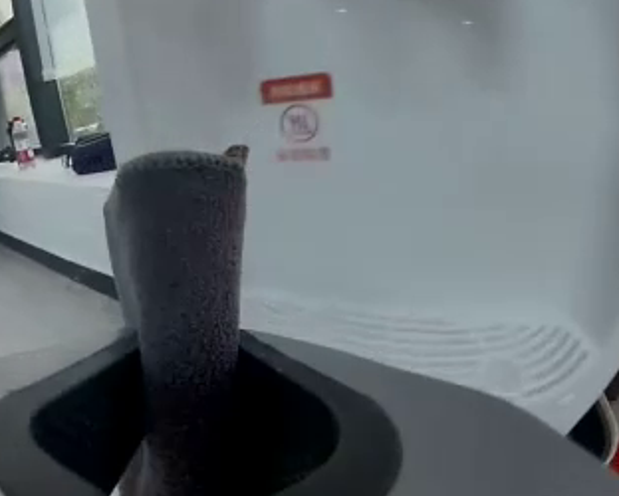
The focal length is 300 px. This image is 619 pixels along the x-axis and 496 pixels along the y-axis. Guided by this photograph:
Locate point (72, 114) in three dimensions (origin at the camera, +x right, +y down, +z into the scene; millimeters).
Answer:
(-972, -558, 912)

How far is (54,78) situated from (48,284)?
2.896 feet

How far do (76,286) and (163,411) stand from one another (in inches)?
40.22

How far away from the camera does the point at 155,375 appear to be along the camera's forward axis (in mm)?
77

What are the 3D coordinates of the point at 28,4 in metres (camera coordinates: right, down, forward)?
(-1.061, -0.992, 0.599)

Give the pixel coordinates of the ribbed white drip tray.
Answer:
(487, 332)

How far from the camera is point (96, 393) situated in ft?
0.205

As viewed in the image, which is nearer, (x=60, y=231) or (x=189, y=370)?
(x=189, y=370)

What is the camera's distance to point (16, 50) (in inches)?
30.90

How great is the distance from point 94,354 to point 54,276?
112.8cm

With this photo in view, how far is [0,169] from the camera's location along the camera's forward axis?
75.5 cm

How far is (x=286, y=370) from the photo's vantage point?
0.082 meters

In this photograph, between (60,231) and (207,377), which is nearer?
(207,377)

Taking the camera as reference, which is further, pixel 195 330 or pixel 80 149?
pixel 80 149

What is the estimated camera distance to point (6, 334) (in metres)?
0.592

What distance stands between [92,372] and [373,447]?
0.066 metres

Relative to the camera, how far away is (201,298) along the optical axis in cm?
7.4

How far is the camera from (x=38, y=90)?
783 mm
